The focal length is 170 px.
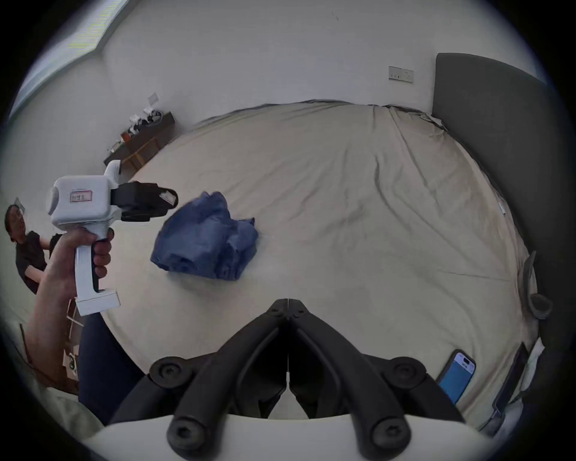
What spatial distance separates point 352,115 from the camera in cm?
70.5

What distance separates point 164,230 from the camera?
0.910 ft

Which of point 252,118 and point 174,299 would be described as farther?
point 252,118

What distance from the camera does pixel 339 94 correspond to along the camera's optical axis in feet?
2.911

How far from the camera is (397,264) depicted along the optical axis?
250 millimetres

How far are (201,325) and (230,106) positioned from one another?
1516mm

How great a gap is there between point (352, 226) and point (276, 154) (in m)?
0.364

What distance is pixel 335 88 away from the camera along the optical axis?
855 mm

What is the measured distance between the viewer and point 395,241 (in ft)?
0.904

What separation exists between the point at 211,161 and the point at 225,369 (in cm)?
68.9

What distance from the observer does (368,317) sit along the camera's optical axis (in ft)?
0.696

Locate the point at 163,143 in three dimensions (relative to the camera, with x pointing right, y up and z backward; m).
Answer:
(-1.342, 0.950, -1.362)

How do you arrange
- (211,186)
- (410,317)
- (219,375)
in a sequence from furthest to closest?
(211,186)
(410,317)
(219,375)

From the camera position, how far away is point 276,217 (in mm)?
352

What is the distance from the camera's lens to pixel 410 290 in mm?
219

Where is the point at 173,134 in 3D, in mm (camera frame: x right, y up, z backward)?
(-1270, 1070, -1426)

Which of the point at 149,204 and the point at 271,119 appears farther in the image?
the point at 271,119

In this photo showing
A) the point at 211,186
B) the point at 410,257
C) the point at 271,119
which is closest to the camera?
the point at 410,257

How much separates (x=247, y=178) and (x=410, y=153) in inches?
21.16

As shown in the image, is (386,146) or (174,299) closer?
(174,299)

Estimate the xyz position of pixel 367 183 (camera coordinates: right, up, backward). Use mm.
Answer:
(193, 115, -376)

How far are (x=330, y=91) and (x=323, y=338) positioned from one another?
4.328 ft

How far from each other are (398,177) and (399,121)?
56.8cm
